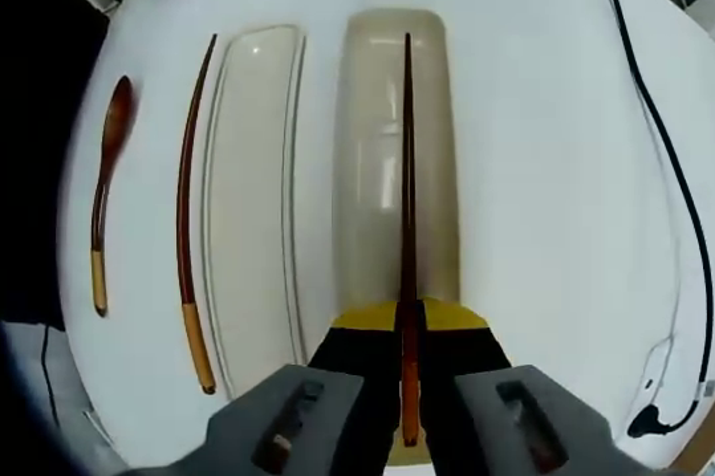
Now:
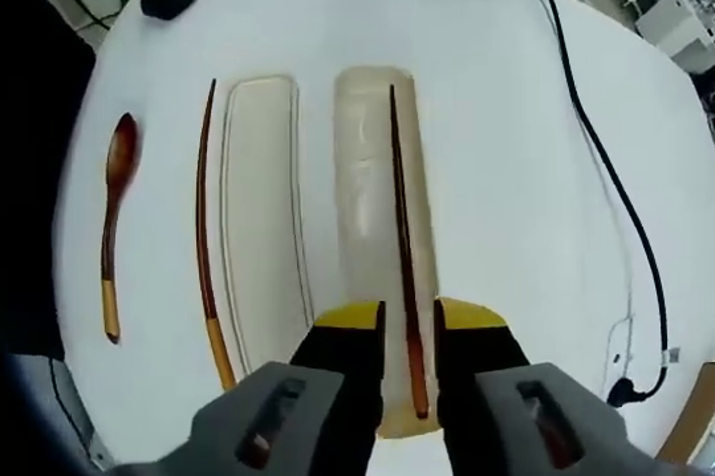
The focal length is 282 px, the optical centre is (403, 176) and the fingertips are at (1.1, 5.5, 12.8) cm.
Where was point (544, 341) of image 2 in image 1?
[571, 361]
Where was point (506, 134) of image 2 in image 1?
[556, 100]
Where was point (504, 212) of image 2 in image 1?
[550, 195]
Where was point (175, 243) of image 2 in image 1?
[158, 214]
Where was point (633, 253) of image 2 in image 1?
[685, 261]
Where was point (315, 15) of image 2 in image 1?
out of view
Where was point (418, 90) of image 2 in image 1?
[450, 42]
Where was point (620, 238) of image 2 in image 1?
[673, 241]
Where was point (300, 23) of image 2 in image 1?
out of view
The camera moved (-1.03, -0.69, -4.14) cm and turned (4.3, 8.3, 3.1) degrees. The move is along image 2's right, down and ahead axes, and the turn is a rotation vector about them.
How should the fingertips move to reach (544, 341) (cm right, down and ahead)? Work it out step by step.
In image 1: (571, 361)
Lens distortion: too large to triangulate
Depth by eye ≈ 17.0 cm
Right of the camera ≈ 10.9 cm
Down from the camera ≈ 12.8 cm
From the fingertips = (right, down, depth) - fingertips = (10.9, 12.8, 17.0) - (1.1, 5.5, 12.8) = (9.8, 7.3, 4.2) cm
Between the fingers? no
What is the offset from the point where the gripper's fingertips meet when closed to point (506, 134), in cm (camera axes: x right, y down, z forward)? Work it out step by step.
In image 1: (556, 100)
Lens distortion: too large to triangulate
Depth by eye ≈ 21.1 cm
Right of the camera ≈ 8.1 cm
Down from the camera ≈ -3.3 cm
From the fingertips = (right, down, depth) - fingertips = (8.1, -3.3, 21.1) - (1.1, 5.5, 12.8) = (7.0, -8.8, 8.3) cm
Between the fingers? no
